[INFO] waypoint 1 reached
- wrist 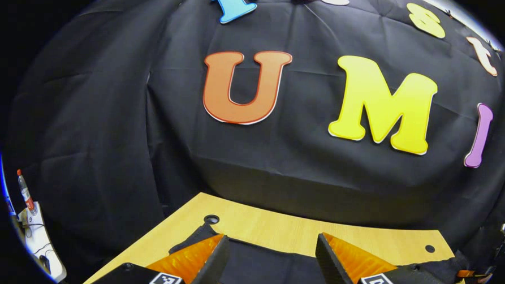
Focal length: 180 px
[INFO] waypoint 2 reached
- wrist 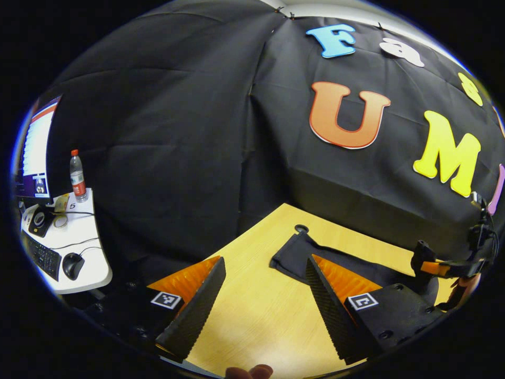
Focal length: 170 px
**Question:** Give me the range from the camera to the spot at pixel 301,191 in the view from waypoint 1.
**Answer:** Roughly 0.56 m.

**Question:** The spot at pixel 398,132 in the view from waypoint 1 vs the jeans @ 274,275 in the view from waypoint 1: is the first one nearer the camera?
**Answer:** Nope.

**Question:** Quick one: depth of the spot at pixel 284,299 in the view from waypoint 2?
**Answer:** I'd say 0.29 m.

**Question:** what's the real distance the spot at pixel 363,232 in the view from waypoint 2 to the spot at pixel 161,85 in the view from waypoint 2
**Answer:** Roughly 1.04 m in a straight line.

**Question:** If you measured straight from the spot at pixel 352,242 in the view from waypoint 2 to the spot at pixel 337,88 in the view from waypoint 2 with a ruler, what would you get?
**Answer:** 0.67 m or so.

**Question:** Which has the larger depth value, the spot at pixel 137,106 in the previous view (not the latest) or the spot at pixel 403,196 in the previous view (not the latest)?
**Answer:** The farther one is the spot at pixel 137,106 in the previous view (not the latest).

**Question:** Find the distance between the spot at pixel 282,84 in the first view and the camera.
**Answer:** Close to 0.53 m.

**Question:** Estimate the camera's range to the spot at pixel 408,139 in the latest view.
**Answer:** 0.37 m, roughly.

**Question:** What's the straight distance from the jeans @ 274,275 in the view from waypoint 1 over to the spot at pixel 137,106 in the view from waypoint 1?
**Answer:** 0.83 m or so.

